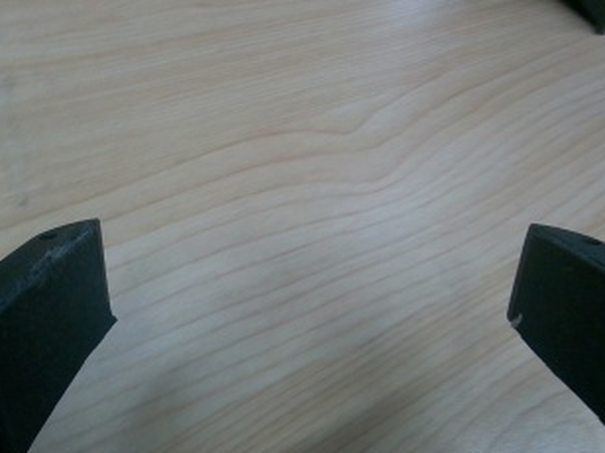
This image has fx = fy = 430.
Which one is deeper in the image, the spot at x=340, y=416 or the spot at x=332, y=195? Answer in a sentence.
It would be the spot at x=332, y=195.
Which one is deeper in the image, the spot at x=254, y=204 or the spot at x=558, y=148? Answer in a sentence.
It would be the spot at x=558, y=148.
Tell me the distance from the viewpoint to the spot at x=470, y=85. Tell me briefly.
Depth: 0.196 m.
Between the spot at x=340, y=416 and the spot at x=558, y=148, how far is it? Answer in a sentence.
I'd say 0.139 m.
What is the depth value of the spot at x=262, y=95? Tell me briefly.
0.182 m or so.
